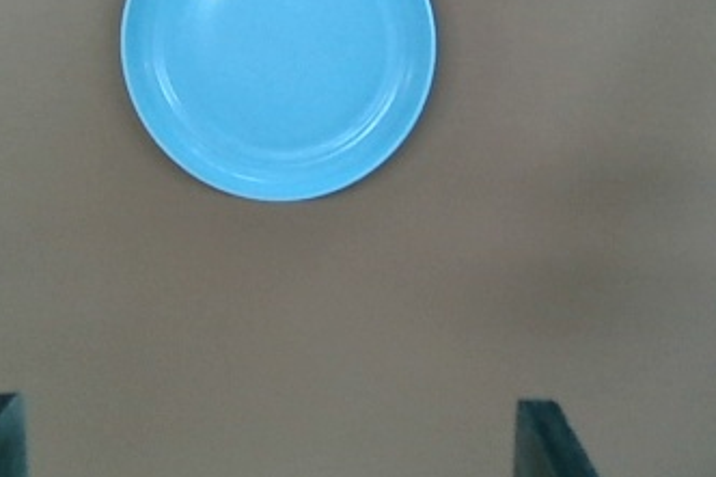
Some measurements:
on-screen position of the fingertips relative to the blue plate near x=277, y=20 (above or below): below
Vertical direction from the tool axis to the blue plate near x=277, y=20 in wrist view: up
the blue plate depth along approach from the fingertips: 0.392 m
